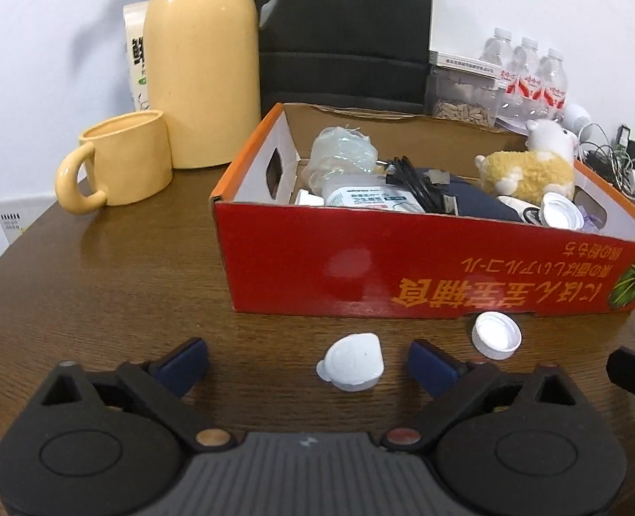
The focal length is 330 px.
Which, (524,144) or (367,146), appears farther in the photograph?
(524,144)

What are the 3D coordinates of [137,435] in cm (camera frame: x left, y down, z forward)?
(3.7, 3.6, 5.2)

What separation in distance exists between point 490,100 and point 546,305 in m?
0.37

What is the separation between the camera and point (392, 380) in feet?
0.48

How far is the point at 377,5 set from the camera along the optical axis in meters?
0.35

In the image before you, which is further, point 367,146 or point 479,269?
point 367,146

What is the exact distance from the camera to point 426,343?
0.13m

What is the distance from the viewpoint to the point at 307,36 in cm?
38.5

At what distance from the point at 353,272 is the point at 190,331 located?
9.5 centimetres

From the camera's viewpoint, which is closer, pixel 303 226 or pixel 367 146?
pixel 303 226

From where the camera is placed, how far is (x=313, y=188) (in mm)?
265

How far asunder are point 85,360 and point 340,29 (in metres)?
0.47

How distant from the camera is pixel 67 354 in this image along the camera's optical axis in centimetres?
14.4

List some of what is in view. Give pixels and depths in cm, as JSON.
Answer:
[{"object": "white bottle cap", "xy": [497, 334], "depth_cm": 15.8}, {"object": "plastic bag", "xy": [342, 149], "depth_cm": 25.1}, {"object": "red cardboard box", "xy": [398, 271], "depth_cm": 15.3}, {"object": "small white lidded tub", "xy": [351, 361], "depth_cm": 14.1}, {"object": "yellow mug", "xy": [124, 167], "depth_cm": 26.1}, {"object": "yellow thermos jug", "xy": [203, 71], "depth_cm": 28.5}]

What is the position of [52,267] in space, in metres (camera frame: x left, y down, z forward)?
(0.220, 0.007, 0.205)

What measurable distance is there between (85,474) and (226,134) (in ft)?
1.16

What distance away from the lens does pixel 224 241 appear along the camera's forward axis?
0.14 m

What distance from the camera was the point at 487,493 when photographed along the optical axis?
0.04 metres
